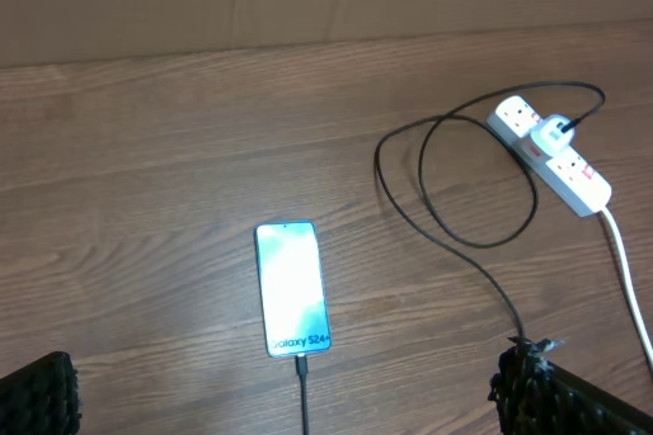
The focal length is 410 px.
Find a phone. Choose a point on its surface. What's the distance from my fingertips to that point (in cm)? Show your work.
Where the fingertips would meet: at (271, 375), depth ≈ 9.5 cm
Phone: at (292, 291), depth ≈ 49.3 cm
Forward = object depth - fingertip depth = 49.3 - 9.5 = 39.8 cm
Right of the fingertips ≈ 2.1 cm
Down from the fingertips ≈ 4.0 cm
Distance = √(forward² + right² + down²) = √(39.8² + 2.1² + 4.0²) = 40.1 cm
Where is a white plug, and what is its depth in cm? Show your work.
Pixel: (535, 137)
Edges: (507, 101), (607, 201)
Apparent size = √((607 - 507)² + (201 - 101)²) = 141 px
Physical size ≈ 20.3 cm
Depth = focal length · physical size / apparent size = 410 · 20.3 / 141 = 59.0 cm
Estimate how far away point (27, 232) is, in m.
0.468
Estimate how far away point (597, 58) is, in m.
0.707
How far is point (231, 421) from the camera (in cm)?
44.7
